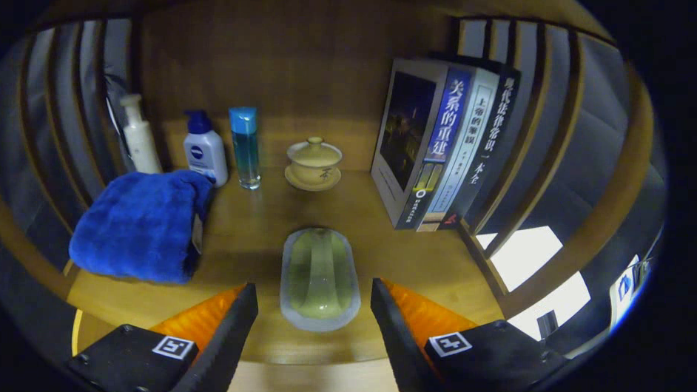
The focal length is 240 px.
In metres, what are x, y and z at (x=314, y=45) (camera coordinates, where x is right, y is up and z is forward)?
(-0.043, 0.266, 0.302)

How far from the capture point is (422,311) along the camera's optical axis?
11.0 cm

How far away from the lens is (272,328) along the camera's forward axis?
194 millimetres

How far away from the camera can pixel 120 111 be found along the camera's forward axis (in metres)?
0.232

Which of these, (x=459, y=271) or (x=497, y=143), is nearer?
(x=497, y=143)

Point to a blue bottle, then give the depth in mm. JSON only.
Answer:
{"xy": [245, 146], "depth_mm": 335}

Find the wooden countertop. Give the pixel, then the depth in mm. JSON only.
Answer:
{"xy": [250, 242], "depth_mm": 281}

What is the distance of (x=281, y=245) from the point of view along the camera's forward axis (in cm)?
28.8

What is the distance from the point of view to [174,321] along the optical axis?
0.079 m

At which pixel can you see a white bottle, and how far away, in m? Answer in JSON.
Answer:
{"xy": [205, 151], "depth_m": 0.320}

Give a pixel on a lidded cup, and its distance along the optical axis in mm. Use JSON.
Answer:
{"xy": [314, 163], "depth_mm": 354}

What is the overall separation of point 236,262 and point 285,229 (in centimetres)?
8.5

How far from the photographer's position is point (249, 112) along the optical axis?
0.309 meters

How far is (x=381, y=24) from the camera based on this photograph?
0.937 feet

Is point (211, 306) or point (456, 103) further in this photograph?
point (456, 103)

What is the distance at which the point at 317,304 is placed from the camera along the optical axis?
0.189 meters

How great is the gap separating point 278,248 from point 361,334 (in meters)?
0.154

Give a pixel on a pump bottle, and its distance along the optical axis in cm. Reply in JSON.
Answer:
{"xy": [139, 135], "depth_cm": 26.8}

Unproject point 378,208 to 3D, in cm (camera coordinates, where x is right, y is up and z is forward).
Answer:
(4.7, -2.3, 37.6)

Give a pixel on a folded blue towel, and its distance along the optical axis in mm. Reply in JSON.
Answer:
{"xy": [140, 225], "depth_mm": 191}

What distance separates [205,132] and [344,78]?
0.241 metres

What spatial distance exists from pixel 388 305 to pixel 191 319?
104 millimetres

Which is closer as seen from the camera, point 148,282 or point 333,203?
point 148,282
